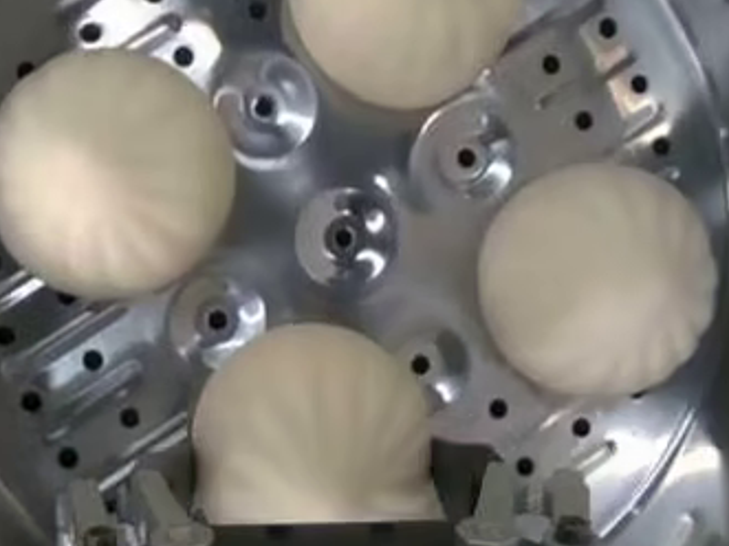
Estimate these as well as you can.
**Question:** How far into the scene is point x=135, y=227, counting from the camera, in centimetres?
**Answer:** 20

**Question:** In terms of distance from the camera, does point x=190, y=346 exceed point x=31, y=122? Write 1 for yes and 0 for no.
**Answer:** 1

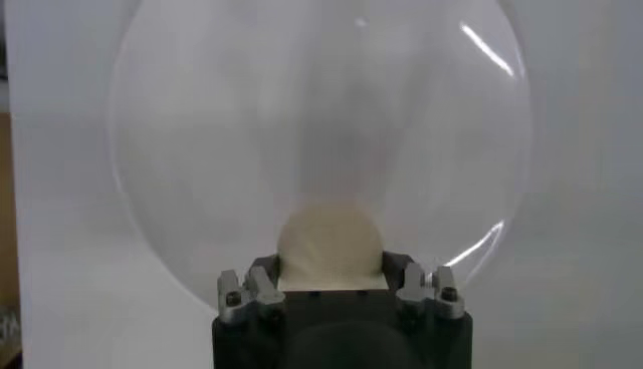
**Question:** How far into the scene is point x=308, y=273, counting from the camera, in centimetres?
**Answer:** 22

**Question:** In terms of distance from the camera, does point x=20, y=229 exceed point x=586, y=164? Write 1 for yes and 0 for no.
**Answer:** 0

